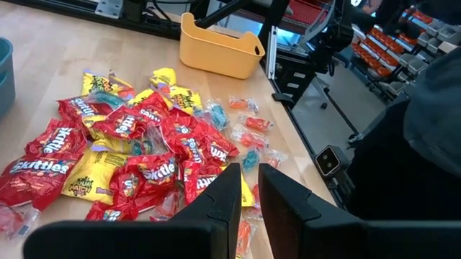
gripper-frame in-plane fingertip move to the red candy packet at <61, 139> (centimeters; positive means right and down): -23, 5
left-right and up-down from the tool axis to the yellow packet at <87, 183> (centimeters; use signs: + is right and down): -18, 10
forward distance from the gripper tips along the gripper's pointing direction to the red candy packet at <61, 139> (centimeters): 18
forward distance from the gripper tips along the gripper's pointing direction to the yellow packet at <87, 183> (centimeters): 14
